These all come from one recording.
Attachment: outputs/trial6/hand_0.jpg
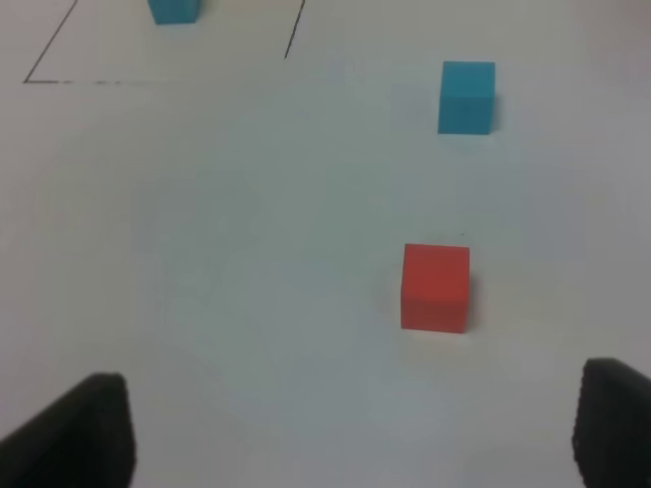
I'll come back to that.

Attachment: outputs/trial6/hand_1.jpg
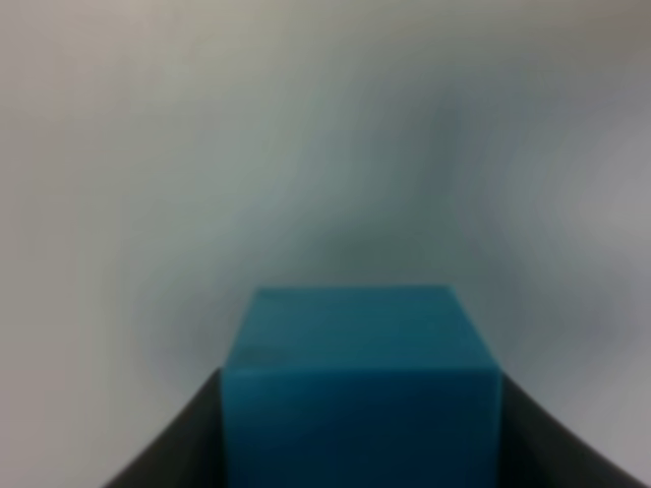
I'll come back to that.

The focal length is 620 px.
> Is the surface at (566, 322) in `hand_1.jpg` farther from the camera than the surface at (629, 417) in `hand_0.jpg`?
Yes
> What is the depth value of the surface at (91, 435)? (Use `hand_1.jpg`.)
92 millimetres
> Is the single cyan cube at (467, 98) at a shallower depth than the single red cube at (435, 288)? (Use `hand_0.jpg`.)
No
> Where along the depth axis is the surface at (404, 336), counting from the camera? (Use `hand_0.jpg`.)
397 millimetres
